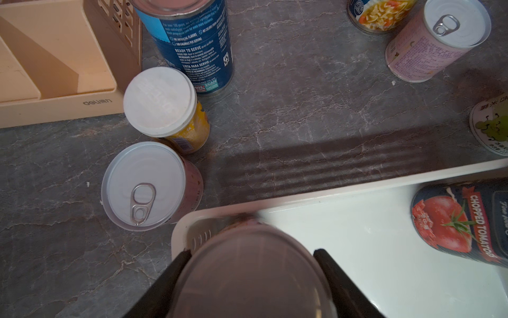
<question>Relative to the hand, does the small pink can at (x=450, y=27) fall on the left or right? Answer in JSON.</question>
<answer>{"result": "right"}</answer>
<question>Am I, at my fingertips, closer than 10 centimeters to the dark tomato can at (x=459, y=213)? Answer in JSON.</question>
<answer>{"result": false}</answer>
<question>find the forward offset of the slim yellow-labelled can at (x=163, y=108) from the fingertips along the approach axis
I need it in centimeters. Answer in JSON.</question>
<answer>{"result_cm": 10.2}</answer>
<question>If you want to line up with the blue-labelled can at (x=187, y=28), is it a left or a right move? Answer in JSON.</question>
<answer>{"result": "left"}</answer>
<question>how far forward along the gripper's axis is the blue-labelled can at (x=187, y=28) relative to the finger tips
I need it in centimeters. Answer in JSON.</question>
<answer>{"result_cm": 12.2}</answer>
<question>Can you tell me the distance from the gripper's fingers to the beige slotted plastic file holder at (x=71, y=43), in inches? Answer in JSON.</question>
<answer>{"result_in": 11.3}</answer>
